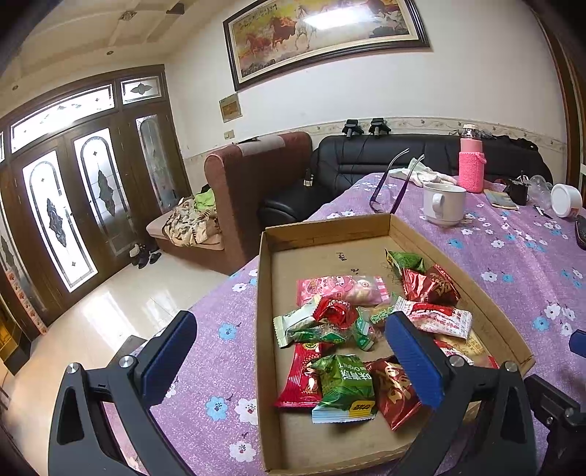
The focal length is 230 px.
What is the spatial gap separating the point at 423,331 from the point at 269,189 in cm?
143.8

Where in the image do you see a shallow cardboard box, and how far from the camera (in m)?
(325, 230), 0.338 m

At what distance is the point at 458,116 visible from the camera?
3.598 feet

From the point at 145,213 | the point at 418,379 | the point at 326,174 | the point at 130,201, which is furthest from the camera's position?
the point at 145,213

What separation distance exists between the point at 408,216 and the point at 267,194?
120.4cm

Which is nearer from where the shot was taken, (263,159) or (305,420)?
(305,420)

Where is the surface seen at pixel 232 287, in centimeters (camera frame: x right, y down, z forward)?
(-7.8, 5.4, 28.5)

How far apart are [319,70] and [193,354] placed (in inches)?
81.46

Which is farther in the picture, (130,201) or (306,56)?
(130,201)

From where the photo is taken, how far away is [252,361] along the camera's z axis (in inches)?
7.30

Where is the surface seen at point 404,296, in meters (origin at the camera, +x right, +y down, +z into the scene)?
(0.123, 0.054, 0.220)

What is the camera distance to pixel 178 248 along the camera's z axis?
2.090 metres

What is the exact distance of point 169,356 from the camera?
0.243 feet

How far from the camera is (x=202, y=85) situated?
2.094m

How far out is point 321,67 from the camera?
1.443m

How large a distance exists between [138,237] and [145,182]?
72.8 centimetres

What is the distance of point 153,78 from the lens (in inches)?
82.74

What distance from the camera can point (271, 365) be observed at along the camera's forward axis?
0.545 ft

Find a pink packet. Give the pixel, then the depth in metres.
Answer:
[340, 289], 0.220 metres
